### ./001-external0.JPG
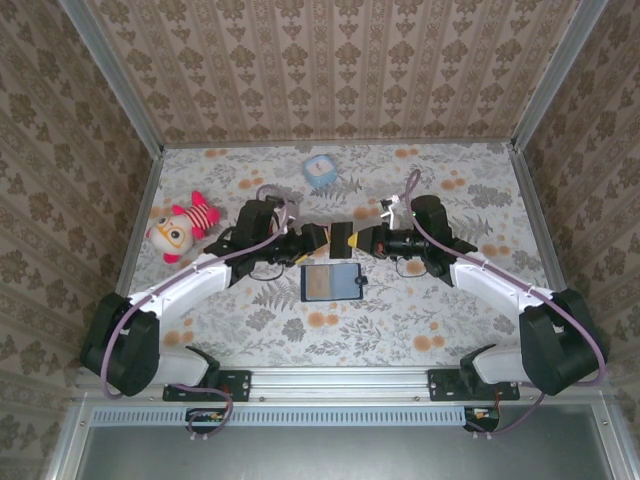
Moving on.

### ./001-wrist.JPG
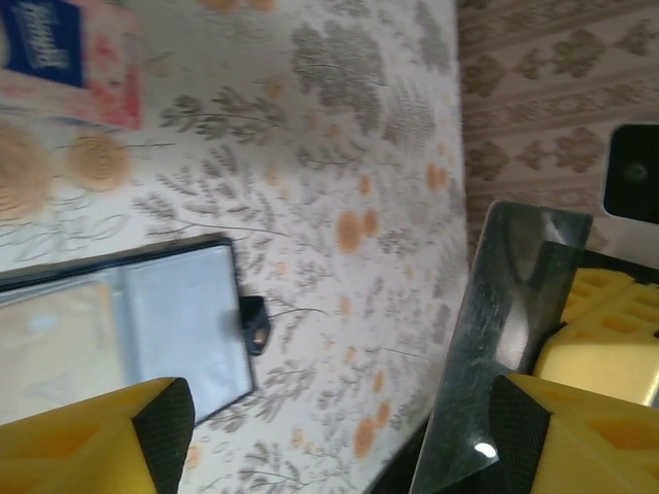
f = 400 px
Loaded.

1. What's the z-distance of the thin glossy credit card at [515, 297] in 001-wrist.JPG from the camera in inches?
4.5 inches
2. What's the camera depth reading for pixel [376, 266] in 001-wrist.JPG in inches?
16.2 inches
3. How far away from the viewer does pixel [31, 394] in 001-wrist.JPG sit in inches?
6.4 inches
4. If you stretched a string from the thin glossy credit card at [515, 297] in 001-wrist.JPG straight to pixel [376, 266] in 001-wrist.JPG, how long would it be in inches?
11.7 inches
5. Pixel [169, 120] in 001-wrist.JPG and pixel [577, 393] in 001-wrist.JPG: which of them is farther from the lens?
pixel [169, 120] in 001-wrist.JPG
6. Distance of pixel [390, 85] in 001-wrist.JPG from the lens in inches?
17.4 inches
